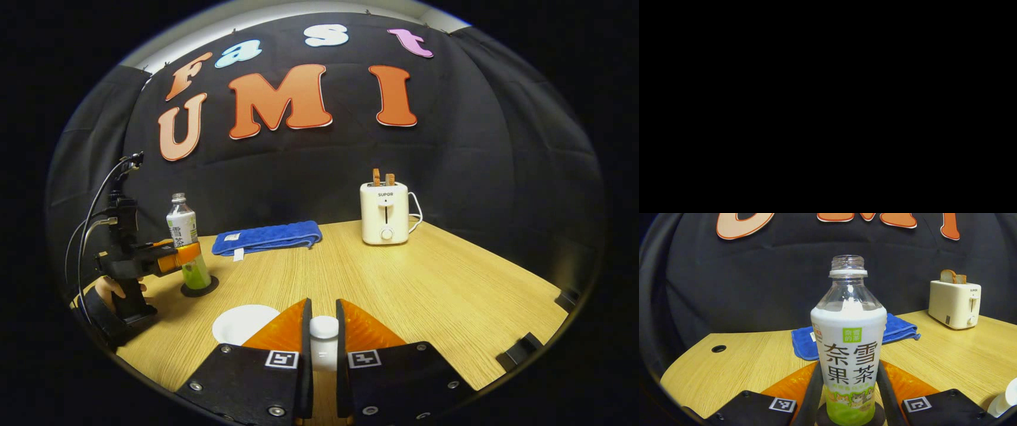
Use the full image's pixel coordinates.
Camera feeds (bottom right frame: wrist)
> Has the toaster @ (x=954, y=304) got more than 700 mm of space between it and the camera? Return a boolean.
false
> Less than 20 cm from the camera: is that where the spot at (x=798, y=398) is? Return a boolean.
true
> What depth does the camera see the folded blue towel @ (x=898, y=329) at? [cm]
From the viewpoint of this photo, the folded blue towel @ (x=898, y=329) is 37.5 cm away.
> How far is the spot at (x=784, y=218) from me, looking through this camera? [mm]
The estimated depth of the spot at (x=784, y=218) from the camera is 363 mm.
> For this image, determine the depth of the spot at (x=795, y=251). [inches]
Seen from the camera, the spot at (x=795, y=251) lies at a depth of 16.5 in.
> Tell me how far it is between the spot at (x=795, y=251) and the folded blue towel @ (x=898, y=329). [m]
The 3D distance between the spot at (x=795, y=251) and the folded blue towel @ (x=898, y=329) comes to 0.421 m.
